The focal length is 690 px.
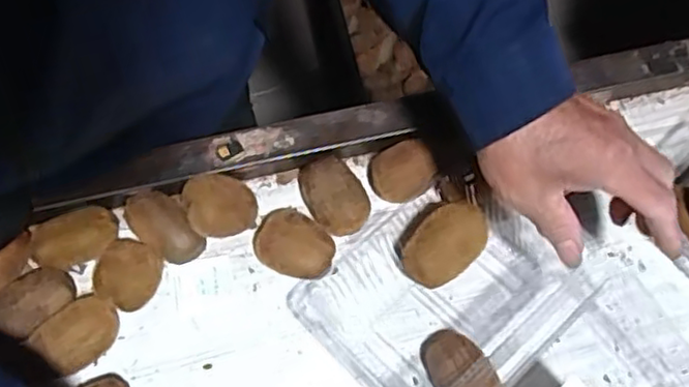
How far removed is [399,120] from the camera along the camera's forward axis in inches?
20.84

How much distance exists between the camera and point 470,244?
0.483 metres

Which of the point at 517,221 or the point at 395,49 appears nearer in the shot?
the point at 517,221

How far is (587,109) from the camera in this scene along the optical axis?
395 millimetres

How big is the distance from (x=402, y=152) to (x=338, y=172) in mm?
51

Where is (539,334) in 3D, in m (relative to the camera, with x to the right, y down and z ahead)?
(0.143, 0.104, 0.508)

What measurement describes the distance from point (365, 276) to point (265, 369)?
0.099 meters

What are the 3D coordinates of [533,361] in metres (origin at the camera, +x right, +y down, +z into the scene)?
(0.138, 0.123, 0.506)

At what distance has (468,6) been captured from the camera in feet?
1.285

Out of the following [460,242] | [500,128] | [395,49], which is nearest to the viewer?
[500,128]

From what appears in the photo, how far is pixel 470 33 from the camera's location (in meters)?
0.393

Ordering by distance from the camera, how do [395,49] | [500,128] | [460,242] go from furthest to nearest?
1. [395,49]
2. [460,242]
3. [500,128]

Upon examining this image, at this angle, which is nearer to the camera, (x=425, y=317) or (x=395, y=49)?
(x=425, y=317)

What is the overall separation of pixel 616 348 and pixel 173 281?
1.085 feet

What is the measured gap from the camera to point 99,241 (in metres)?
0.494

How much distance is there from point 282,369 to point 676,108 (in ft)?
1.287

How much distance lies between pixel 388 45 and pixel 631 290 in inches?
33.71

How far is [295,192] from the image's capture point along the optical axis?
0.546 m

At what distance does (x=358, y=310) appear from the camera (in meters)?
0.509

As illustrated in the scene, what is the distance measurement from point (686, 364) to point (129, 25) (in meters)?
0.444

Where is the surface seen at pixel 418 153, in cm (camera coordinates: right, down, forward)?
(5.5, -3.0, 51.6)

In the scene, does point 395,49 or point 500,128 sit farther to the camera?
point 395,49

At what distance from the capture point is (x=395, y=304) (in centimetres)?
51.1
